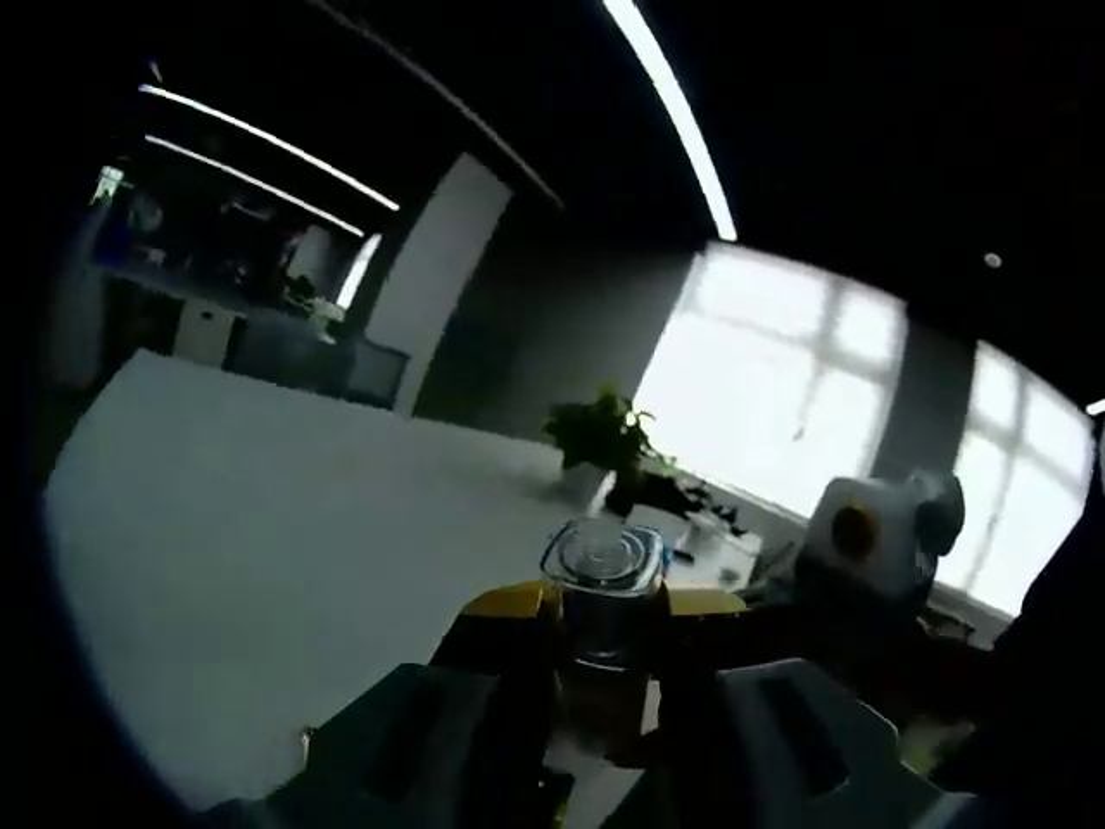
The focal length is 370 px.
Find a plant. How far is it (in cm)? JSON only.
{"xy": [599, 432], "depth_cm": 110.6}
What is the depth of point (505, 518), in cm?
74.5
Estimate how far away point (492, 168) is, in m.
2.34
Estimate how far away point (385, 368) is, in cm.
179.9
